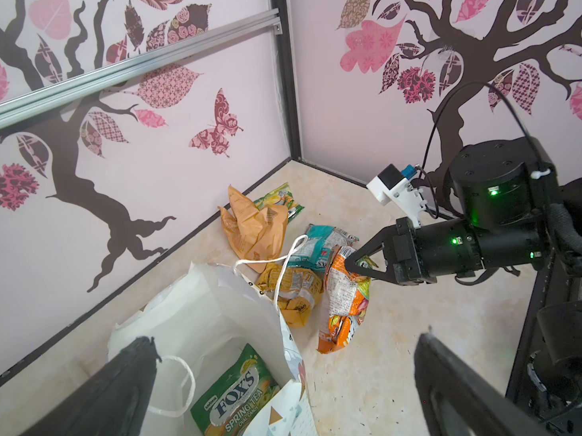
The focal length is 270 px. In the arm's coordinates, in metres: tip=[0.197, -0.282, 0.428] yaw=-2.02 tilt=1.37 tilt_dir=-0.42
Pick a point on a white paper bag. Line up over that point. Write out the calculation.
White paper bag: at (209, 315)
Where the gripper would land: below the image
Error right in the image ≈ -0.145 m
Error up in the image ≈ 0.177 m
Image right, in the arm's axes = (cos(yaw), sin(yaw)) = (cos(-2.02), sin(-2.02)) = (-0.434, -0.901)
Image up, in the arm's axes = (-sin(yaw), cos(yaw)) = (0.901, -0.434)
Move = error right · image right + error up · image up = -0.145 · (-0.434, -0.901) + 0.177 · (0.901, -0.434) = (0.222, 0.054) m
Target = tip + move = (0.197, -0.282) + (0.222, 0.054) = (0.419, -0.228) m
Length of the move = √(0.222² + 0.054²) = 0.228 m
Lined up before the move (within 0.02 m)? 0.228 ≥ 0.02, so no
